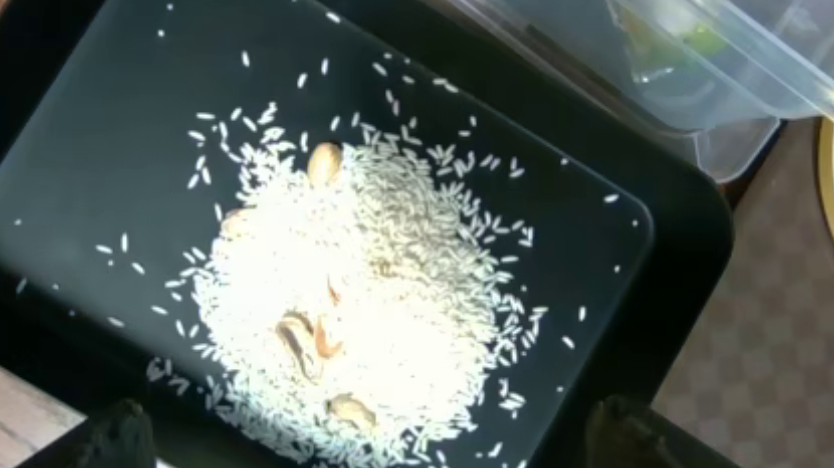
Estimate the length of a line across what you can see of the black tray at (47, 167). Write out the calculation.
Actual size: about 19.4 cm
Opposite edges: (169, 461), (440, 17)
Size in the image = sqrt((440 - 169)^2 + (461 - 17)^2) = 520 px
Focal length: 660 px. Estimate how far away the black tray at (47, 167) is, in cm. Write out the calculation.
Depth = focal length * actual size / size in the image = 660 * 19.4 / 520 = 24.6 cm
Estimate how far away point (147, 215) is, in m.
0.262
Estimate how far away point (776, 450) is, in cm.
27.8
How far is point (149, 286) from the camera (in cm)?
26.1
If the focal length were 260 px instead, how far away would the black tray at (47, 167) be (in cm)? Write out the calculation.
Depth = focal length * actual size / size in the image = 260 * 19.4 / 520 = 9.7 cm
